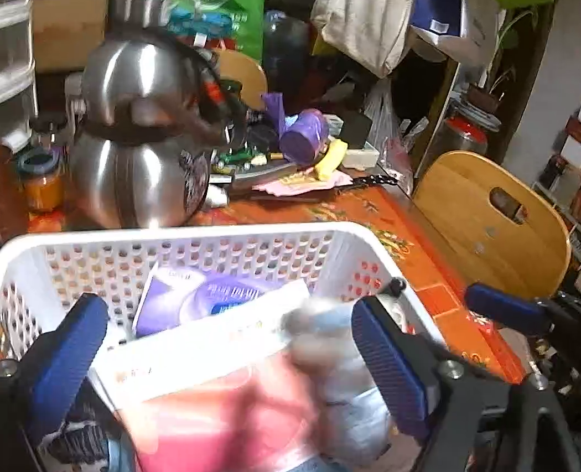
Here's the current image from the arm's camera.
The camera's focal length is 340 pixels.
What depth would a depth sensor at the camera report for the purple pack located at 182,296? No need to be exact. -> Around 218 mm
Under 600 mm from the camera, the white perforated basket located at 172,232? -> Yes
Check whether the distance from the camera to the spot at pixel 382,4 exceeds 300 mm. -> Yes
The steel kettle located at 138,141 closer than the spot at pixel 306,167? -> Yes
